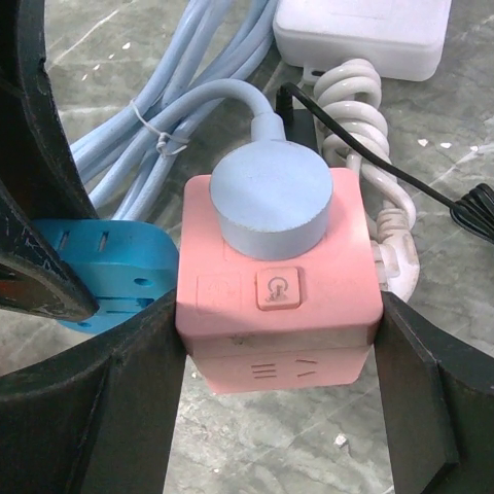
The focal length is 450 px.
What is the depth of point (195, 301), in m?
0.127
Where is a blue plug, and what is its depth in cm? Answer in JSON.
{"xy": [117, 252], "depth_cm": 13.8}
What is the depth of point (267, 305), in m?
0.124
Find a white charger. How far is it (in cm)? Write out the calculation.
Pixel: (329, 31)
Endpoints: (276, 40), (444, 40)
Size in pixels = 444 - 276 = 168 px
True size ≈ 7.8 cm
Distance = focal length * true size / size in pixels = 450 * 7.8 / 168 = 20.9 cm
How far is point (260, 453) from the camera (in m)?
0.205
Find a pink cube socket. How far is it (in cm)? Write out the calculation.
Pixel: (278, 318)
Endpoints: (178, 285), (376, 276)
Size in pixels = sqrt((376 - 178)^2 + (285 - 276)^2) = 198 px
True size ≈ 5.7 cm
Distance = focal length * true size / size in pixels = 450 * 5.7 / 198 = 13.0 cm
